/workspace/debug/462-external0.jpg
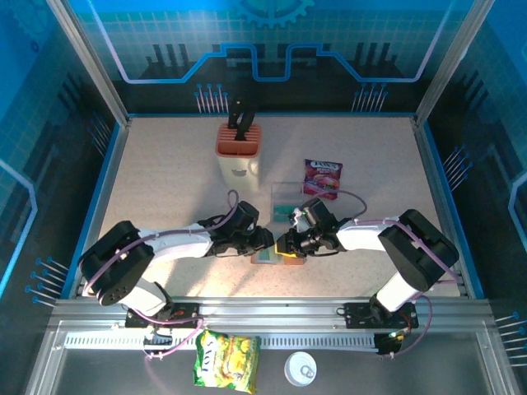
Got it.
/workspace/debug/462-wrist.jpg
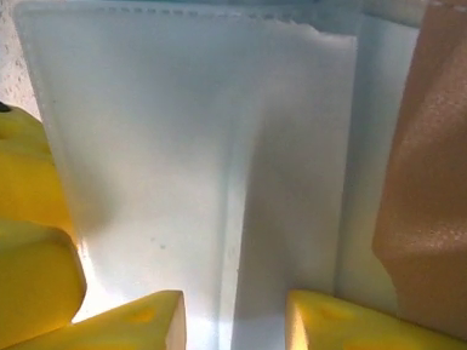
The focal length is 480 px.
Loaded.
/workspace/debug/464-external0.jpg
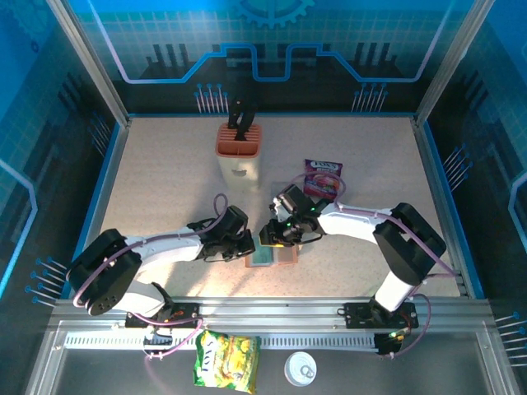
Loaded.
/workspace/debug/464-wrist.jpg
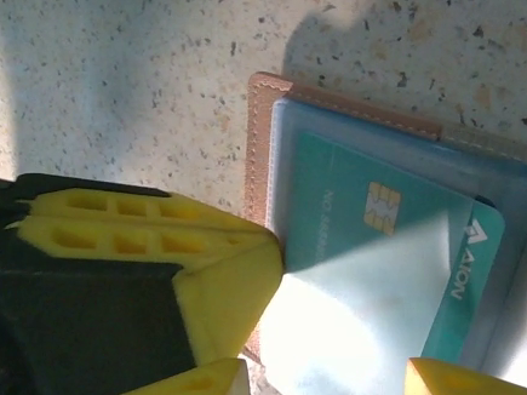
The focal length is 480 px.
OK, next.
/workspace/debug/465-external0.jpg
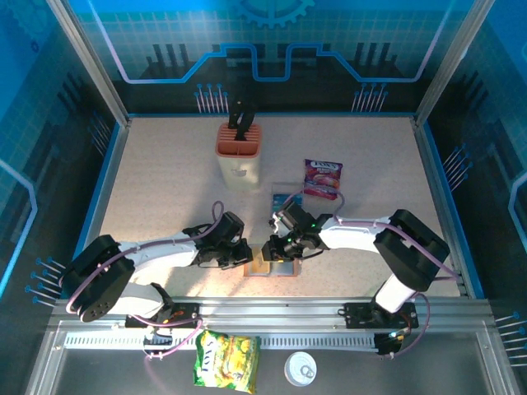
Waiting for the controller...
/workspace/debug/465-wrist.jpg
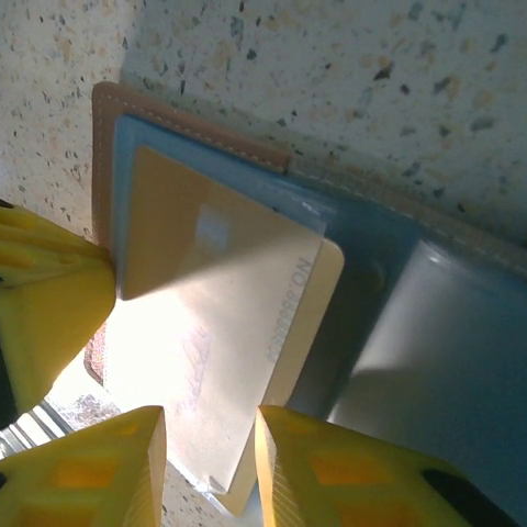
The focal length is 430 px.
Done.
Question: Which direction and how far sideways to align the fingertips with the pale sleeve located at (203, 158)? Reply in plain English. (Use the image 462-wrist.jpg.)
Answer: Relative to the jaws, the side-to-side position of the pale sleeve located at (203, 158) is 6 mm to the left.

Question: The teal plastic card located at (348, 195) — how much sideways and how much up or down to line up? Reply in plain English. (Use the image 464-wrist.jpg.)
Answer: To aim the arm at the teal plastic card located at (348, 195), jog it 6 mm to the right and 23 mm up.

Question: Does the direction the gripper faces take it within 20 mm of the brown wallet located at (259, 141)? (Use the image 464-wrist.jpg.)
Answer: Nope.

